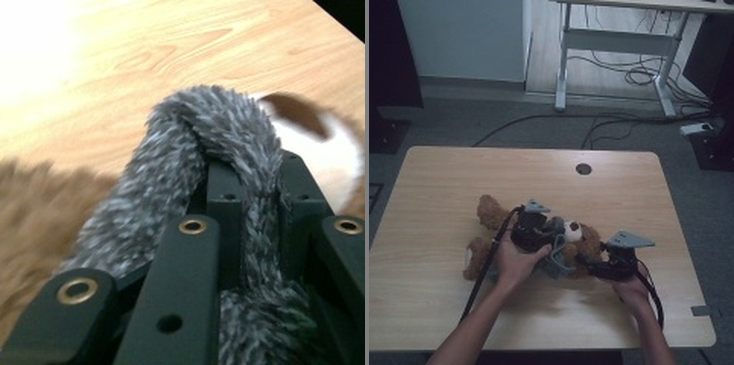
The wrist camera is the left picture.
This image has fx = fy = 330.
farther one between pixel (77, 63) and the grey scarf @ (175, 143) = Pixel (77, 63).
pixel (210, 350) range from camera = 1.8 in.
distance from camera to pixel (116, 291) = 2.6 in.
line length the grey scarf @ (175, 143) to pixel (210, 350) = 2.6 in.
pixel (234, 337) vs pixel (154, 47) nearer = Pixel (234, 337).
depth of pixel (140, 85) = 10.4 in.
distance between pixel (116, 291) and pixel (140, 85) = 8.7 in.
